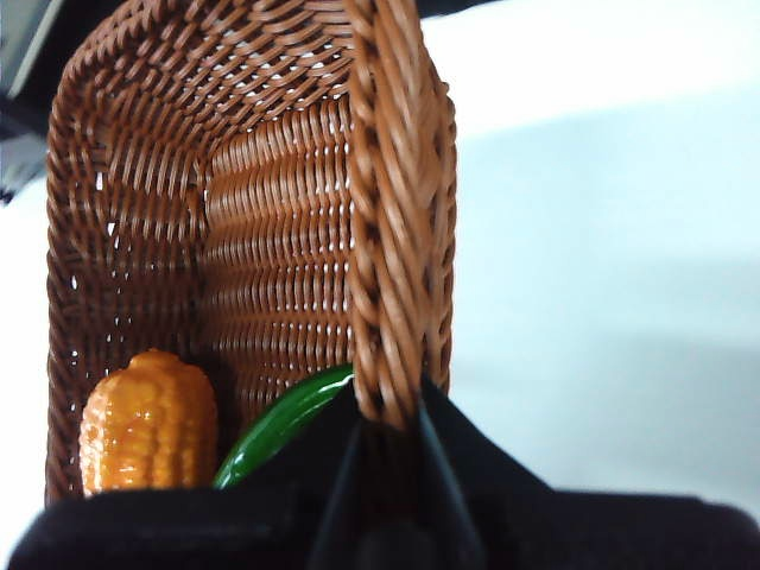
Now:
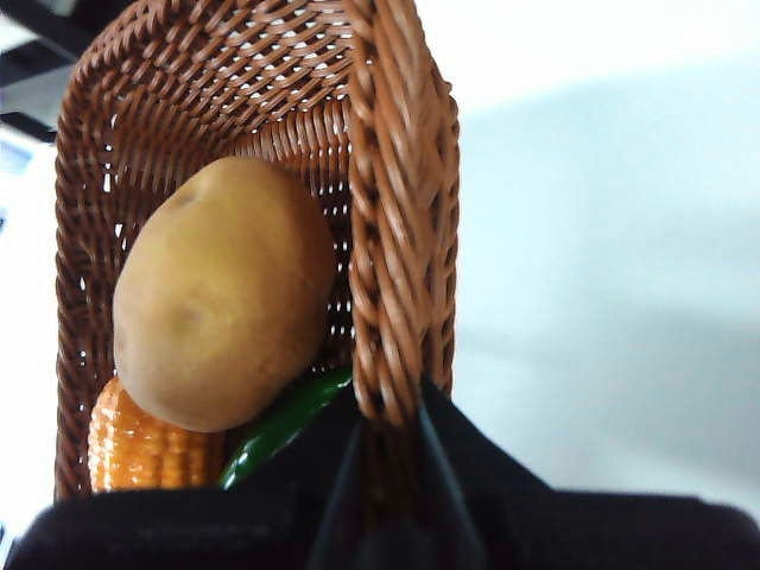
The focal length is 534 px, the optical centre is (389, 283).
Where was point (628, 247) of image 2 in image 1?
[507, 285]
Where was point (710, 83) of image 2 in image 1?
[570, 155]
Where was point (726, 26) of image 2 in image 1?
[583, 109]
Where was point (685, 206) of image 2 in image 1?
[549, 251]
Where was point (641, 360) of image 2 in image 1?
[515, 376]
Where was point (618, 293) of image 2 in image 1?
[499, 322]
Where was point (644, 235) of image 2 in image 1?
[519, 275]
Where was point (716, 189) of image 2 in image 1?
[571, 238]
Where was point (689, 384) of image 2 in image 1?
[549, 394]
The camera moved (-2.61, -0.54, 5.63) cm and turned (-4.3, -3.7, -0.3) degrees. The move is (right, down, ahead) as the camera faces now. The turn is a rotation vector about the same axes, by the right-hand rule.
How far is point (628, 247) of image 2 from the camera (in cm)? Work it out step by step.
Same point in image 1: (507, 285)
Lens distortion: small
Corrected for the turn = (507, 285) rotated by (4.3, 3.7, 0.3) degrees = (544, 245)
Disparity in x = 544 - 628 = -84 px
Pixels from centre = 544 - 389 = 155 px
Depth = (focal length · move right - pixels from centre · move ahead) / disparity = (534 · (-2.61) - 155 · 5.63) / (-84) = (-1393.74 - 872.65) / (-84) = -2266.39 / (-84) = 27.0 cm
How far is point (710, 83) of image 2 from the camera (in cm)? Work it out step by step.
Same point in image 1: (570, 155)
Lens distortion: small
Corrected for the turn = (570, 155) rotated by (4.3, 3.7, 0.3) degrees = (615, 109)
Disparity in x = 615 - 710 = -95 px
Pixels from centre = 615 - 389 = 226 px
Depth = (focal length · move right - pixels from centre · move ahead) / disparity = (534 · (-2.61) - 226 · 5.63) / (-95) = (-1393.74 - 1272.38) / (-95) = -2666.12 / (-95) = 28.1 cm
